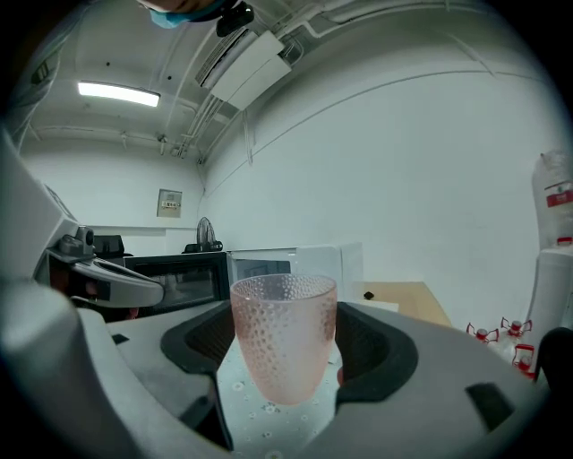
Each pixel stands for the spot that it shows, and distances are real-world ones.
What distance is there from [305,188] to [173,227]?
8.214 feet

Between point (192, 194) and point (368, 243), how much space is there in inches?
119.21

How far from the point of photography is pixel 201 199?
2.508 m

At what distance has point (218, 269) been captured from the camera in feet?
1.473

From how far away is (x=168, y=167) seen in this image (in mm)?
2011

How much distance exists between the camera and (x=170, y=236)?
2055mm

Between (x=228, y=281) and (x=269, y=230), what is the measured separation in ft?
2.774

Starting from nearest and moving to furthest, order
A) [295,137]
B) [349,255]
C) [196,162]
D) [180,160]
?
[349,255] → [295,137] → [180,160] → [196,162]

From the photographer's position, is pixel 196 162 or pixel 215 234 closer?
pixel 215 234

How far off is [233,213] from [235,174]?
0.557m

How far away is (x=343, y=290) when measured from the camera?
211 millimetres

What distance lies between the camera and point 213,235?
1.354 meters

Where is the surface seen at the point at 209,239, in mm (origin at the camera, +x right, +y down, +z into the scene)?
(-877, 80, 1429)

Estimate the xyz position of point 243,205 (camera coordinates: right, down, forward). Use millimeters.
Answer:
(-513, -326, 1572)

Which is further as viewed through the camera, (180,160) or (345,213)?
(180,160)

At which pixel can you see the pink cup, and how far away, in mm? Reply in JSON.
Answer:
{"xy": [285, 337], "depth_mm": 61}

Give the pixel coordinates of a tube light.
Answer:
[116, 93]

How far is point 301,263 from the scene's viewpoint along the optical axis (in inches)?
9.74

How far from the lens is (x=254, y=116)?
1557 millimetres
